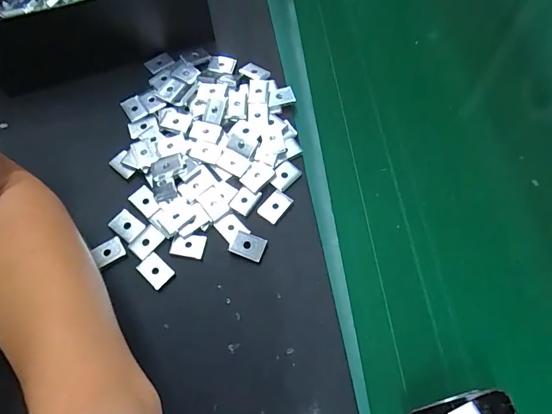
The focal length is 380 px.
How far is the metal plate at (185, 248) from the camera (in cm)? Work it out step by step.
Edges: (171, 242), (204, 248)
Real span ≈ 2.8 cm
Apparent span = √((204 − 171)² + (248 − 242)²) = 34 px
Distance = focal length × real span ÷ apparent span = 380 × 2.8 ÷ 34 = 31.3 cm
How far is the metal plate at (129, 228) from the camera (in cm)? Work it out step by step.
Edges: (115, 216), (138, 235)
Real span ≈ 2.6 cm
Apparent span = √((138 − 115)² + (235 − 216)²) = 30 px
Distance = focal length × real span ÷ apparent span = 380 × 2.6 ÷ 30 = 32.9 cm
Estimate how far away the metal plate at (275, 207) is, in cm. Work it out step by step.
Edges: (285, 194), (264, 218)
Real span ≈ 2.8 cm
Apparent span = √((285 − 264)² + (218 − 194)²) = 32 px
Distance = focal length × real span ÷ apparent span = 380 × 2.8 ÷ 32 = 33.2 cm
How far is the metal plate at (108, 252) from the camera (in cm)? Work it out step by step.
Edges: (94, 260), (123, 245)
Real span ≈ 2.7 cm
Apparent span = √((123 − 94)² + (260 − 245)²) = 33 px
Distance = focal length × real span ÷ apparent span = 380 × 2.7 ÷ 33 = 31.1 cm
